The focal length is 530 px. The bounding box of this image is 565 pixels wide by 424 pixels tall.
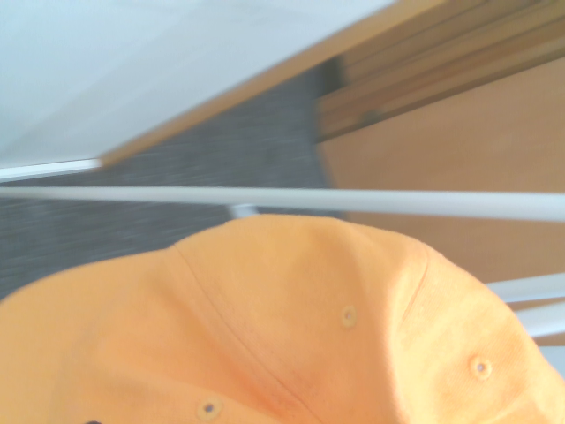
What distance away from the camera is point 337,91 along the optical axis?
1.724m

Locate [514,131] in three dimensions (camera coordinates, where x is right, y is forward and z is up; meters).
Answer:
(0.593, 1.390, 0.196)

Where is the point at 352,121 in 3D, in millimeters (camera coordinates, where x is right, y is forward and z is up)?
(218, 1698, 273)

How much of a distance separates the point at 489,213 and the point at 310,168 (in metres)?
1.384

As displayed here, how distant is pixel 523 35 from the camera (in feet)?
4.450

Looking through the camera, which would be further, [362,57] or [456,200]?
[362,57]

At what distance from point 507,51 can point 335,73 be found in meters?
0.532

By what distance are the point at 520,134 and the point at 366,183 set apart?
0.476m

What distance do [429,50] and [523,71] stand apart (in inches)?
10.48

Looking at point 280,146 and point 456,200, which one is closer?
point 456,200

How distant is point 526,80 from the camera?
4.433ft

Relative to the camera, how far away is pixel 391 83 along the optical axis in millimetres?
1595

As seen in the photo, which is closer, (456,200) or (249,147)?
(456,200)

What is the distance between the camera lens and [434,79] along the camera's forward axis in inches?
59.43

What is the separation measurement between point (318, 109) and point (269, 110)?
0.201m

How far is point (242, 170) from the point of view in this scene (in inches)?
62.12

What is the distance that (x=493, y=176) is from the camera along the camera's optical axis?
4.739ft

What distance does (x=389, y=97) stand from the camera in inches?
63.15

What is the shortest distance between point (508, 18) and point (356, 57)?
454 mm

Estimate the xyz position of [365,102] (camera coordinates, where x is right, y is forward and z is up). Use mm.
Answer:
(254, 1658, 323)

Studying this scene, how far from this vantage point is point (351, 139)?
1705 millimetres
